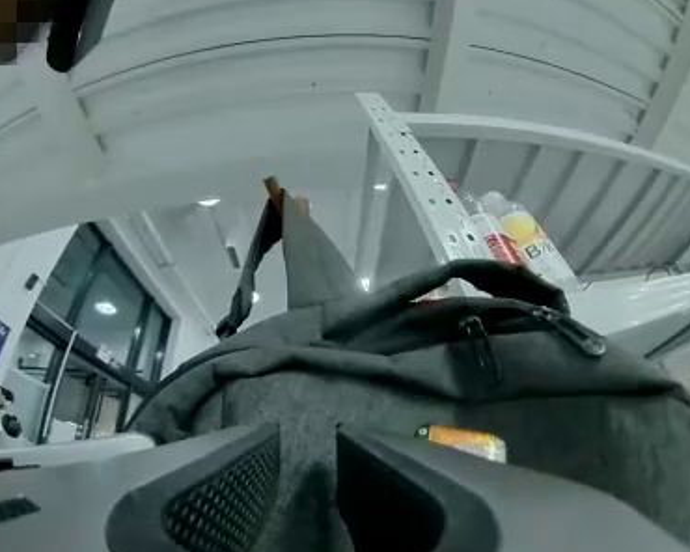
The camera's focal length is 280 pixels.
> Find the depth of pixel 224,267.
464.4 cm
> Identify whichever of pixel 370,444 and pixel 258,150 lies farther from the camera.
pixel 258,150
> In this picture, how far from the camera is pixel 394,198?
60.6 cm
> how far apart pixel 224,267 and pixel 258,150
379.3 cm
